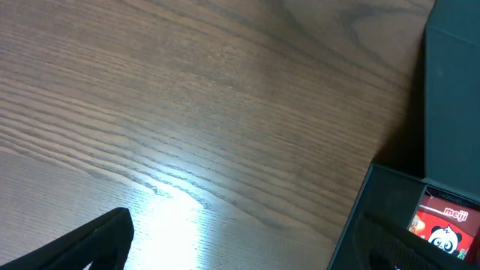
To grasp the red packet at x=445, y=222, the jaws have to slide right.
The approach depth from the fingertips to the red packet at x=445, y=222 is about 3.6 in.
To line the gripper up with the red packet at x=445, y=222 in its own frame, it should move 7.3 in to the right and 3.7 in down.
